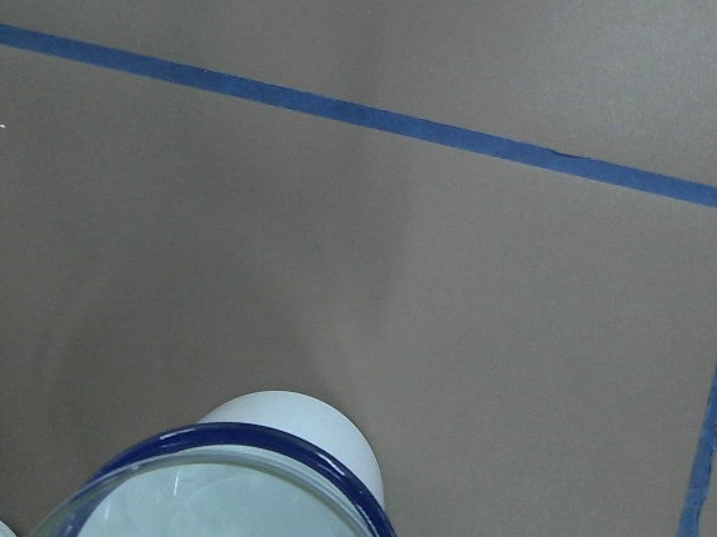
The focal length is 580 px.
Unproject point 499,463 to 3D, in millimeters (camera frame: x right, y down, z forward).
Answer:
(65, 90, 266)

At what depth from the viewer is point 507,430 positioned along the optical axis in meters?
0.266

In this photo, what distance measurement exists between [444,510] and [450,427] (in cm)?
3.8

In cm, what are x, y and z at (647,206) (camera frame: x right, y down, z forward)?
(13.5, -2.9, 26.9)

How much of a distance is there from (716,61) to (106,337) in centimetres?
31.4

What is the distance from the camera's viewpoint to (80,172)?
0.276 metres

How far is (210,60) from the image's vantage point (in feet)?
0.908

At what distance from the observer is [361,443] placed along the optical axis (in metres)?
0.253

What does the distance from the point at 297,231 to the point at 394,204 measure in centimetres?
4.7

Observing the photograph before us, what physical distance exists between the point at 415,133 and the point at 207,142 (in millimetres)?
97

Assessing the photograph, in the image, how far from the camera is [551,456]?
0.265m

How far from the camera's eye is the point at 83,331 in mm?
273

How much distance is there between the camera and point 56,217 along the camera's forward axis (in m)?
0.275

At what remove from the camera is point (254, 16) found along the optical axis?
0.909ft

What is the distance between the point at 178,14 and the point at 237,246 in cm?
11.4

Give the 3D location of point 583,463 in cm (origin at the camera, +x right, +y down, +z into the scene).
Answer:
(10.4, 9.0, 26.5)

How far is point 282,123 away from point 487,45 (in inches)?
4.05

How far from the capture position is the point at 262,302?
271mm
